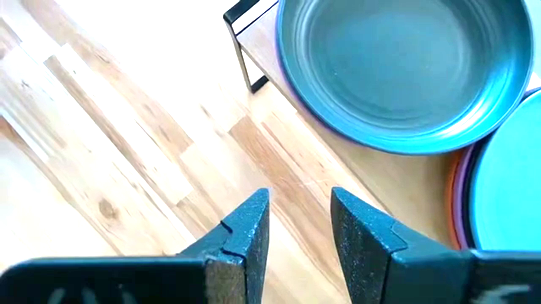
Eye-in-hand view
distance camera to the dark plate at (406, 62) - 22.2 cm.
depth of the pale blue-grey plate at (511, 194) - 20.8 cm.
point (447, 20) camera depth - 22.2 cm.
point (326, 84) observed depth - 21.9 cm.
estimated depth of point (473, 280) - 3.9 cm.
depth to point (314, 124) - 25.9 cm.
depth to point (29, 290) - 3.5 cm.
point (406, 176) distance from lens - 25.4 cm.
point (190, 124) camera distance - 39.6 cm.
